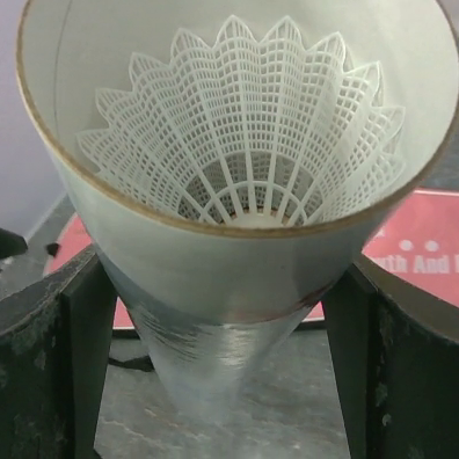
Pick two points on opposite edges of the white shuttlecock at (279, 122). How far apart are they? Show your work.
True span: about 7.0 cm
Edges: (107, 122), (402, 122)
Apparent span = 402 - 107 = 295 px
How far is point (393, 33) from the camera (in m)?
0.09
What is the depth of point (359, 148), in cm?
11.0
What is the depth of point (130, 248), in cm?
7.4
